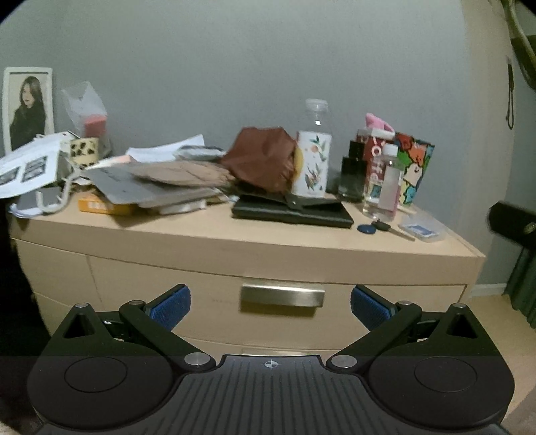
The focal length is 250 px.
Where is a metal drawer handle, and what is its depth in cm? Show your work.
Pixel: (282, 295)
Opposite edges: (241, 290), (324, 297)
Size in pixels = sqrt((324 - 241)^2 + (297 - 290)^2) = 83 px
Real size: about 9.6 cm
Distance from the camera = focal length * real size / size in pixels = 250 * 9.6 / 83 = 28.9 cm
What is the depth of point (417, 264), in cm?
27.7
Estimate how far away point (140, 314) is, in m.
0.085
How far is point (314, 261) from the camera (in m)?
0.278
